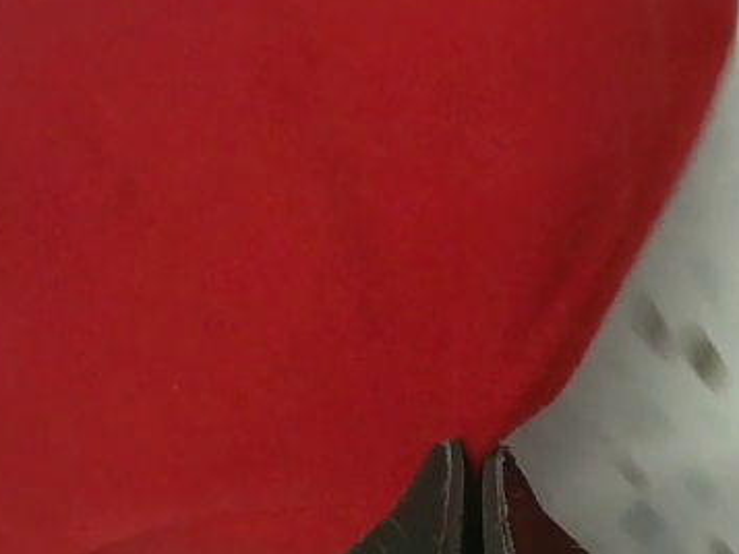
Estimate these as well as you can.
### point x=241, y=524 further than 200 mm from cam
True or false?
True.

### Distance of point x=241, y=524 relative to point x=311, y=453, in mm?
35 mm.

### Work out how far point x=42, y=356 is from the camera's viewpoint. Use mm.
304 mm.

### Estimate the true distance between point x=164, y=226 and point x=42, y=356. Use mm.
71 mm.

